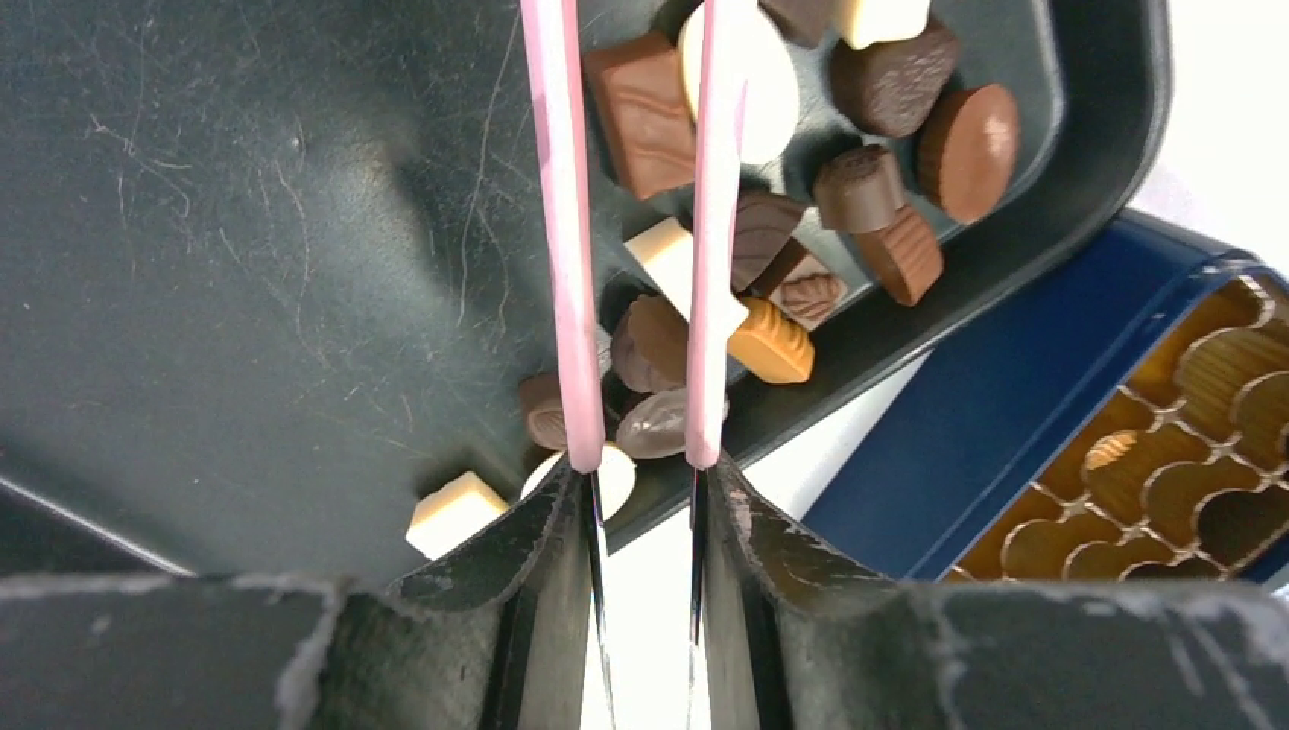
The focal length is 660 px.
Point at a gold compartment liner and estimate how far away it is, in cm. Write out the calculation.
Location: (1183, 485)
Edge pixels: (1152, 529), (1230, 459)
Size in pixels = sqrt((1230 - 1152)^2 + (529 - 459)^2) = 105 px
Real size ≈ 4.0 cm
Distance = focal length * real size / size in pixels = 660 * 4.0 / 105 = 25.1 cm
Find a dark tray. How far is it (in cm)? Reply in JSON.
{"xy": [275, 285], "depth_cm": 17.1}
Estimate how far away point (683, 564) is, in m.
0.269
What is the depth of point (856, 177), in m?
0.172
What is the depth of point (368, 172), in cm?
16.2
